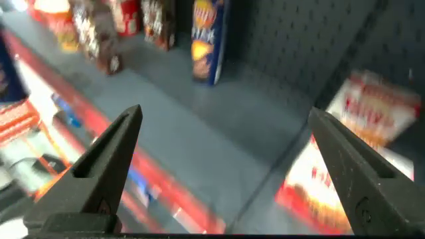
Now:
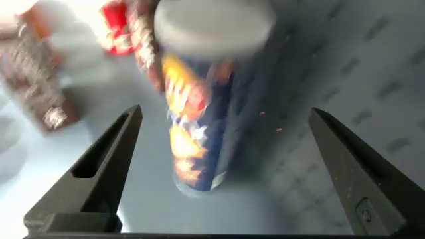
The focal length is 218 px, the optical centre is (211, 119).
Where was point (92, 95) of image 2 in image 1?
[124, 56]
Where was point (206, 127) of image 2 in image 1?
[214, 29]
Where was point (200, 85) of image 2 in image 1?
[212, 7]
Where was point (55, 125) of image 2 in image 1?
[114, 70]
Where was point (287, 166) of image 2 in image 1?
[249, 58]
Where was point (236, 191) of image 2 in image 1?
[227, 84]
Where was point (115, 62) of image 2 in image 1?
[128, 38]
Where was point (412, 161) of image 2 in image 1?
[287, 23]
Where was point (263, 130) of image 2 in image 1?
[234, 44]
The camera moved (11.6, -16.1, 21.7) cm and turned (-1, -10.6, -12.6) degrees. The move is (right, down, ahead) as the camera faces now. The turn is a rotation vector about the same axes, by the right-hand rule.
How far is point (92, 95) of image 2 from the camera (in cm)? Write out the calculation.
In image 1: (124, 56)
Lens distortion: small
With the camera's turn undone = (124, 56) rotated by (1, 10.6, 12.6) degrees = (183, 43)
Disparity in x = 183 - 92 = 91 px
Pixels from centre = 183 - 211 = -28 px
Depth = (focal length · move right - pixels from centre · move ahead) / disparity = (218 · 11.6 - (-28) · 21.7) / 91 = (2528.8 - (-607.6)) / 91 = 3136.4 / 91 = 34.5 cm
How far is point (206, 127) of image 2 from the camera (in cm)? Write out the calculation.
In image 1: (214, 29)
Lens distortion: small
With the camera's turn undone = (214, 29) rotated by (1, 10.6, 12.6) degrees = (276, 29)
Disparity in y = 29 - 127 = -98 px
Pixels from centre = 29 - 119 = -90 px
Depth = (focal length · move down - pixels from centre · move ahead) / disparity = (218 · (-16.1) - (-90) · 21.7) / (-98) = (-3509.8 - (-1953)) / (-98) = -1556.8 / (-98) = 15.9 cm
